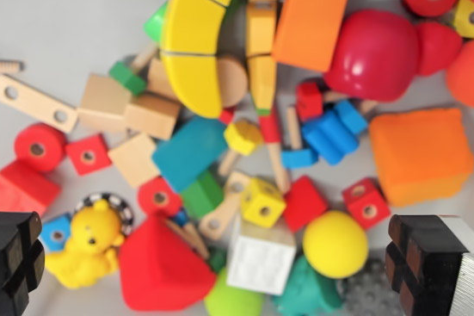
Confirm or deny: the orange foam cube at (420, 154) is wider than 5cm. yep
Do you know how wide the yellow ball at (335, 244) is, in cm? 5.8cm, roughly.
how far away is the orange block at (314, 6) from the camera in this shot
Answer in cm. Depth: 34.1cm.
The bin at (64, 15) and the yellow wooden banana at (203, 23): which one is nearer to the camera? Going with the yellow wooden banana.
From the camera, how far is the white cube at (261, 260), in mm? The white cube at (261, 260) sits about 415mm away.
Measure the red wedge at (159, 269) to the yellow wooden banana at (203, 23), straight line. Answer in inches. Around 8.8in.
